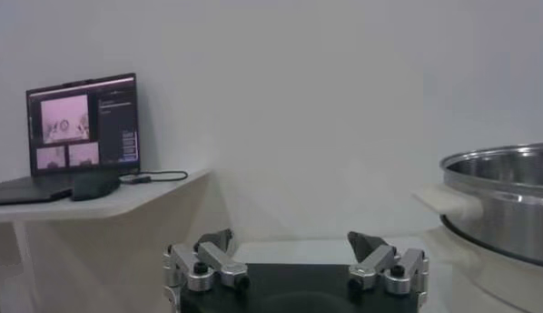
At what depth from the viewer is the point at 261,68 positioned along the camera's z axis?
30.02 inches

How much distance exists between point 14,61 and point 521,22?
134.5 centimetres

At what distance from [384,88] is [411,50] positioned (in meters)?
0.101

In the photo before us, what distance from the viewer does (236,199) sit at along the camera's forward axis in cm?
80.7

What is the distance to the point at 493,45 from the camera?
25.12 inches

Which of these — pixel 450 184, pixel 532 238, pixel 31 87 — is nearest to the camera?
pixel 532 238

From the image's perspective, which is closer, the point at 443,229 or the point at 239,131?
the point at 443,229

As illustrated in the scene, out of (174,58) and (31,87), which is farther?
(31,87)

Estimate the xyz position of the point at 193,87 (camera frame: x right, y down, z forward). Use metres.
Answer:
(-0.206, -0.182, 0.808)

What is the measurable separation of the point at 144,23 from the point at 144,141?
31.9 cm

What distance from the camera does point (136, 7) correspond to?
827mm

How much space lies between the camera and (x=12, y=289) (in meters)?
0.943

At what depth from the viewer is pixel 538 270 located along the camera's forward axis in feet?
0.830

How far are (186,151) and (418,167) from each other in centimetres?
59.5

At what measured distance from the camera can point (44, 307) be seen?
0.980m

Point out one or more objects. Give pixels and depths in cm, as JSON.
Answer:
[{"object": "laptop", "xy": [82, 130], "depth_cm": 83.0}]

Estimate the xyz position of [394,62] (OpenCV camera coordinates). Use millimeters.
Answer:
(284, -216, 688)

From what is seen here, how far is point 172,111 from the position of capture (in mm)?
827
